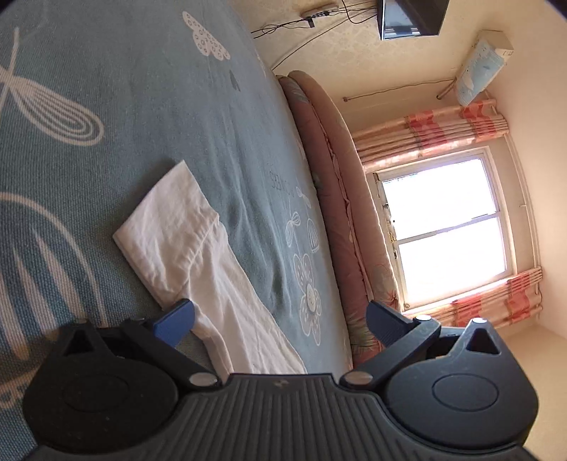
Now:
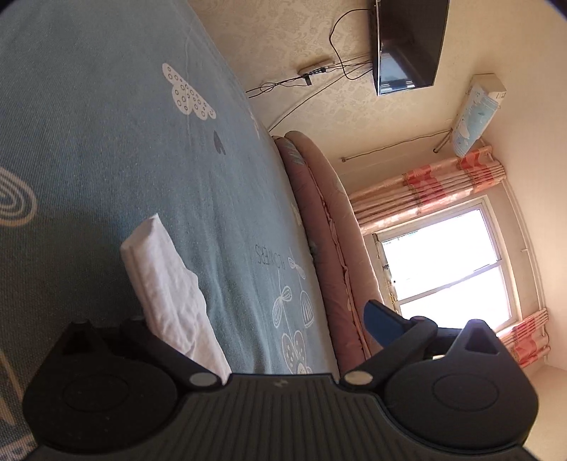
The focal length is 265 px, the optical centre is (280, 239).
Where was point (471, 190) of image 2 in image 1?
[473, 139]
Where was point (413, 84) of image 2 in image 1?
[418, 31]
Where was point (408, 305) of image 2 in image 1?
[407, 246]
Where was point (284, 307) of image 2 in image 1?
[294, 230]
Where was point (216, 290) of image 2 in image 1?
[242, 206]
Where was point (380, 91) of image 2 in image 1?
[384, 36]
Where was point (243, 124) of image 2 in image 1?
[252, 64]
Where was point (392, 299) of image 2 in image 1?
[391, 239]
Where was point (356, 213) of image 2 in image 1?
[358, 151]
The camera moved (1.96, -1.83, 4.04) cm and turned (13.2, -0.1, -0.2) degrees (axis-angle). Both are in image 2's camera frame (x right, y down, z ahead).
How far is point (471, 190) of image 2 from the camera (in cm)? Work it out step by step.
Same point in image 1: (473, 139)
Lens distortion: too large to triangulate
Depth: about 209.5 cm
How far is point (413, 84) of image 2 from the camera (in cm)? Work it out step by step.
Same point in image 1: (418, 31)
Lens distortion: too large to triangulate
Depth: about 130.2 cm
